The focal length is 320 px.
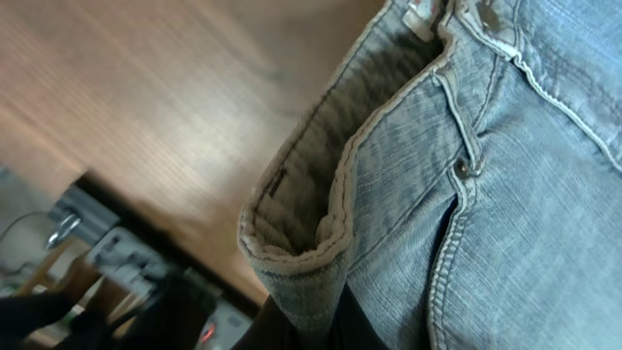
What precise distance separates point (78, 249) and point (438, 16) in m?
0.36

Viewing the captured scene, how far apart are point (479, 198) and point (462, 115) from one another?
59 millimetres

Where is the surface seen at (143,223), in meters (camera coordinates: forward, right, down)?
(0.309, -0.166, 0.046)

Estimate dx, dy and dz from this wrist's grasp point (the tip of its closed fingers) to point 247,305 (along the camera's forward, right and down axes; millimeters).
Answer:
(253, -71, 109)

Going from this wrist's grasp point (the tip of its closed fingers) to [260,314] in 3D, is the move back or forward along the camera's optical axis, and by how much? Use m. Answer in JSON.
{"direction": "back", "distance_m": 0.029}

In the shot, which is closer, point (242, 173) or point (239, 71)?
point (239, 71)

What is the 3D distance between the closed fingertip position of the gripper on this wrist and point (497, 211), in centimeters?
17.2

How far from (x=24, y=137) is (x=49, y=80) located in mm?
68

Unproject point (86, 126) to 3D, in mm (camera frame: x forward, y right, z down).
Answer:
(260, -188, -41)

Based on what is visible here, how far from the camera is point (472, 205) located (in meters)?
0.21

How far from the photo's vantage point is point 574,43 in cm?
18.7

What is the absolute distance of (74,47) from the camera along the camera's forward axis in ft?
0.75

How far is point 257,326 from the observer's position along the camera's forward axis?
62mm

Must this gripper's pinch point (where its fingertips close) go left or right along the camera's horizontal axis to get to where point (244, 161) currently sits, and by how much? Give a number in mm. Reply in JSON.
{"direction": "left", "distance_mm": 55}

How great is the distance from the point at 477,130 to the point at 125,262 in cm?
32.6

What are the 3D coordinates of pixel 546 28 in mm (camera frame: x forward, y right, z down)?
(183, 138, -87)

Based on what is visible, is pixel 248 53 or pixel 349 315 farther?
pixel 248 53

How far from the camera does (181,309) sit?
0.29m

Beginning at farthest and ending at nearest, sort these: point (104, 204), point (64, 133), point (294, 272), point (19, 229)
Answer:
point (19, 229) → point (104, 204) → point (64, 133) → point (294, 272)

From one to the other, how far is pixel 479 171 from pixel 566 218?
3.24 inches

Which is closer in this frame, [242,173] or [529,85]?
[529,85]

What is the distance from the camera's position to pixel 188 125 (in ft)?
0.82

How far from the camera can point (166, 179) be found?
0.918 feet

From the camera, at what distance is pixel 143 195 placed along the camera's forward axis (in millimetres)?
292

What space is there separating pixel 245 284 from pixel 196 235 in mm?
77

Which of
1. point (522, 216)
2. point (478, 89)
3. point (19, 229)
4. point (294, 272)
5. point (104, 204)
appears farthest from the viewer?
point (19, 229)

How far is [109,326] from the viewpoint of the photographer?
0.854 feet
